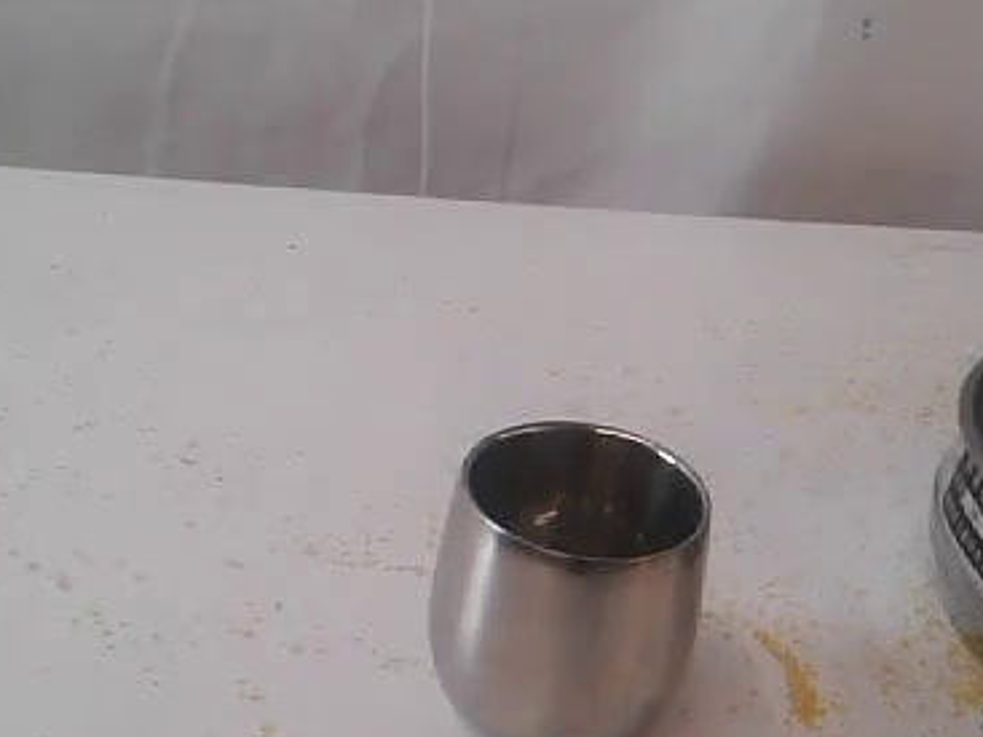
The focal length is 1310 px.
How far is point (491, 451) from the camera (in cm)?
35.1
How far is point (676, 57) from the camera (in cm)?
73.0
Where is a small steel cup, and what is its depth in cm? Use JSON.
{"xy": [531, 663], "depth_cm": 32.7}
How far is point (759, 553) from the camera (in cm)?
45.7
